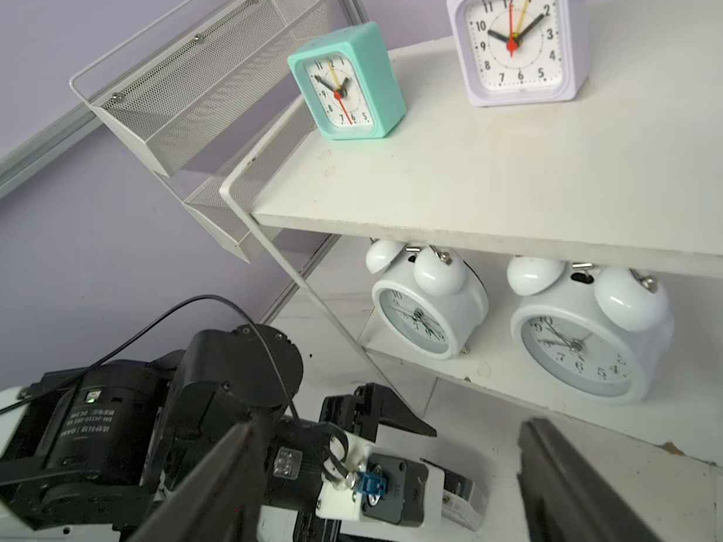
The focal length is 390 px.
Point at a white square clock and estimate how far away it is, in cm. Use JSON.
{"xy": [517, 9], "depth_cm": 19.5}
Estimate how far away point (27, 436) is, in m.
0.228
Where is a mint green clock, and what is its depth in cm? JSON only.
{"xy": [341, 68], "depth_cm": 24.8}
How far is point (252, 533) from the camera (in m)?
0.086
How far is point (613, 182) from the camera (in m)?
0.160
